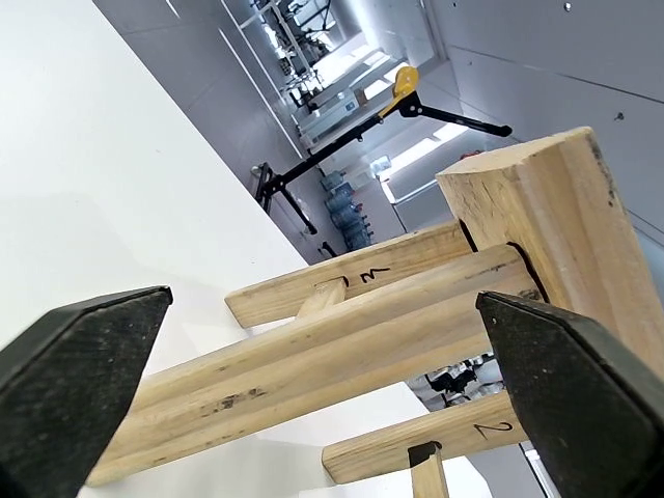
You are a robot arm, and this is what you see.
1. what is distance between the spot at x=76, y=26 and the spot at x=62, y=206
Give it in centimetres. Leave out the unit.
22.5
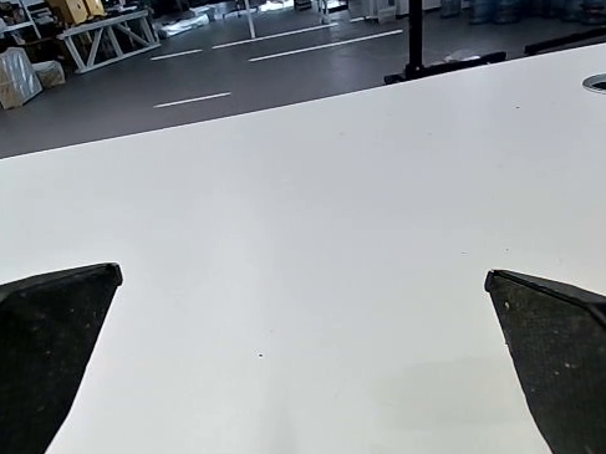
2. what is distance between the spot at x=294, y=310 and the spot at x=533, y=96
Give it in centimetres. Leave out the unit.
31.9
